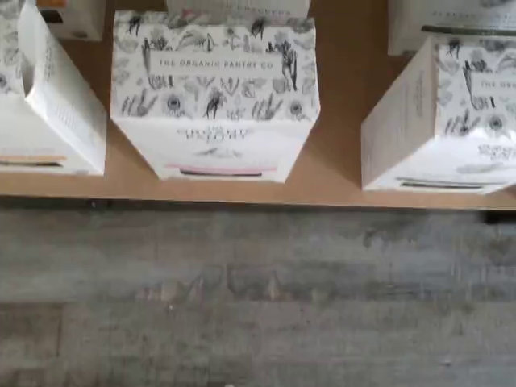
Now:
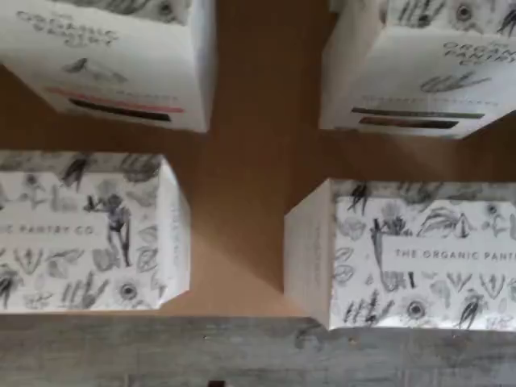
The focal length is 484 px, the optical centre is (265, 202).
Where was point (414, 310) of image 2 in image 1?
[494, 123]
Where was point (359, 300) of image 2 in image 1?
[455, 116]
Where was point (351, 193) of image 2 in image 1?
[448, 43]
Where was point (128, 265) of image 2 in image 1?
[296, 90]
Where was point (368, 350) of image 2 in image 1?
[425, 249]
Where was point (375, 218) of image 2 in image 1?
[465, 60]
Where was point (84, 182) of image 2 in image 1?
[265, 33]
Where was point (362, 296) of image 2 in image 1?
[458, 113]
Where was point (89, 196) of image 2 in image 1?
[269, 42]
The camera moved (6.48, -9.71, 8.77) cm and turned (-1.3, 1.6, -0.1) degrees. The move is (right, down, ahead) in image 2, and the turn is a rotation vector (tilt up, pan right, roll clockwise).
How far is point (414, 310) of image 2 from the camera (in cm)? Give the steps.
Match in image 1: (494, 123)
Lens distortion: small
Corrected for the turn = (494, 123) rotated by (1.3, -1.6, 0.1) degrees = (479, 113)
Parallax in y = 113 - 310 = -197 px
Pixels from centre = 113 - 202 = -89 px
Depth = (focal length * move down - pixels from centre * move ahead) / parallax = (484 * (-9.71) - (-89) * 8.77) / (-197) = (-4699.64 - (-780.53)) / (-197) = -3919.11 / (-197) = 19.9 cm
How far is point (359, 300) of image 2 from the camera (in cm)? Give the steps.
Match in image 1: (455, 116)
Lens distortion: small
Corrected for the turn = (455, 116) rotated by (1.3, -1.6, 0.1) degrees = (440, 106)
Parallax in y = 106 - 300 = -194 px
Pixels from centre = 106 - 202 = -96 px
Depth = (focal length * move down - pixels from centre * move ahead) / parallax = (484 * (-9.71) - (-96) * 8.77) / (-194) = (-4699.64 - (-841.92)) / (-194) = -3857.72 / (-194) = 19.9 cm
